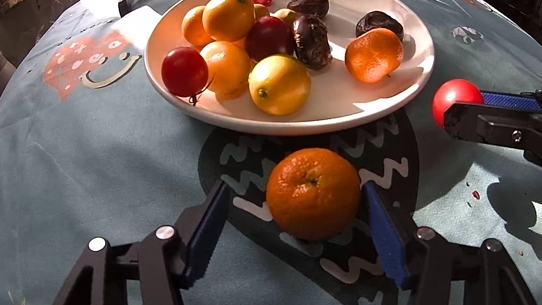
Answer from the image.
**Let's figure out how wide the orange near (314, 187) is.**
~0.043 meters.

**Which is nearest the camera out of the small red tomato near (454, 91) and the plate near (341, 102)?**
The small red tomato.

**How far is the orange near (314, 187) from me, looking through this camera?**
~0.105 meters.

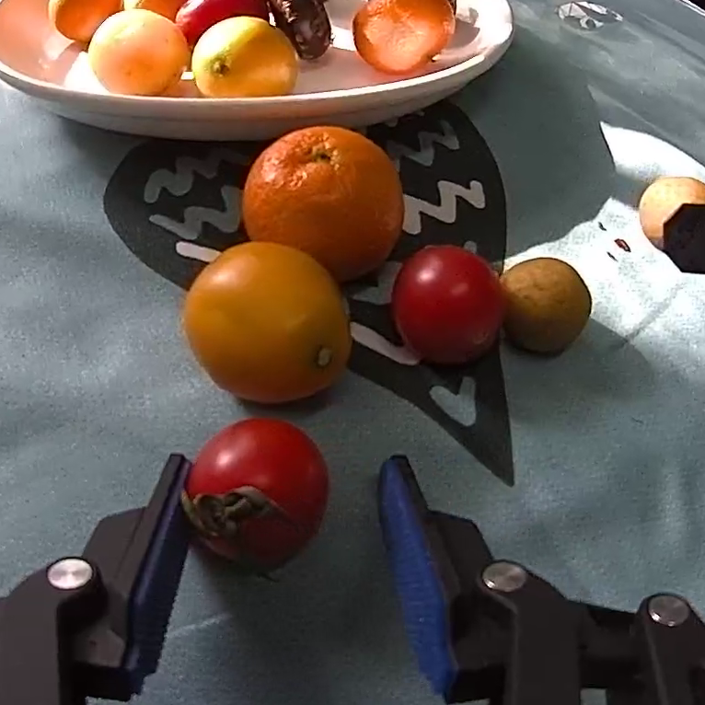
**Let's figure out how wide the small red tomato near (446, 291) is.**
~0.029 meters.

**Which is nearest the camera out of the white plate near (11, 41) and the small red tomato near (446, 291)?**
The small red tomato.

